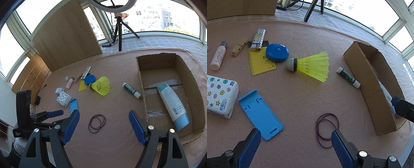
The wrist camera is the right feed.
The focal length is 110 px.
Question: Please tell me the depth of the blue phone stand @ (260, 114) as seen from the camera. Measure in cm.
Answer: 15.6 cm

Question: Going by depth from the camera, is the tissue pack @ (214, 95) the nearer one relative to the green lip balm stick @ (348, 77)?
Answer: Yes

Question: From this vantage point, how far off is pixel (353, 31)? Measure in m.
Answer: 0.544 m

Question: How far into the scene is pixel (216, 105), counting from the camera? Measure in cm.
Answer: 11.3 cm

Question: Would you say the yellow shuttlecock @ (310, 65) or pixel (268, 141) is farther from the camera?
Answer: The yellow shuttlecock @ (310, 65)

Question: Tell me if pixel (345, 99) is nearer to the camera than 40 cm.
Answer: Yes

